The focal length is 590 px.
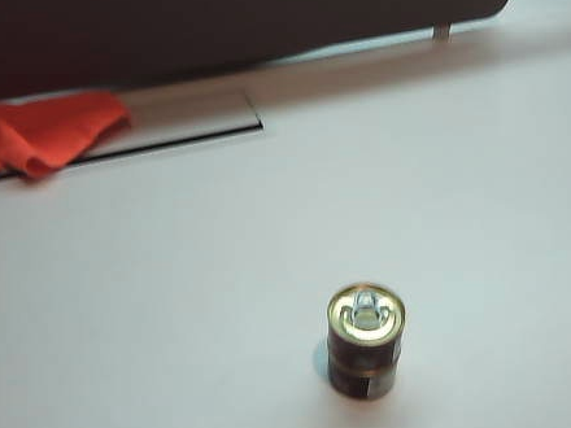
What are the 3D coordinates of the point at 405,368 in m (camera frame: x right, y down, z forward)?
(0.093, 0.120, 0.449)

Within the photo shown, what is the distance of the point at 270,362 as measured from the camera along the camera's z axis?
1.508ft

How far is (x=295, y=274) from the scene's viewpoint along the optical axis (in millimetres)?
528

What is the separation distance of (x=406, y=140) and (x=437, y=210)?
0.405 feet

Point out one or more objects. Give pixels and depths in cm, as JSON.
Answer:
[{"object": "stacked tomato cans", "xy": [364, 341], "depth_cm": 38.5}]

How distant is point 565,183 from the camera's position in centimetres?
61.0

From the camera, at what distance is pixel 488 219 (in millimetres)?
572

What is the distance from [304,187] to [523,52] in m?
0.43

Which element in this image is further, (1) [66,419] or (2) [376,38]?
(2) [376,38]

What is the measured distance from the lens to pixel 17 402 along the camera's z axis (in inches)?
17.51

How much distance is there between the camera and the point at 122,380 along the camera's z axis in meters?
0.45

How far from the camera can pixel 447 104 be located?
28.81 inches

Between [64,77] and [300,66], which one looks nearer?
[64,77]

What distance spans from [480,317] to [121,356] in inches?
11.56

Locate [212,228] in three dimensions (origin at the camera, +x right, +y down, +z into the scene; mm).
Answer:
(-71, 15, 576)

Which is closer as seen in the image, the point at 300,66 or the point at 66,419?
the point at 66,419

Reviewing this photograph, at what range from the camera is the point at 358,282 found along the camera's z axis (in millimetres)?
518

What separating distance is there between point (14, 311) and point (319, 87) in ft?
1.48
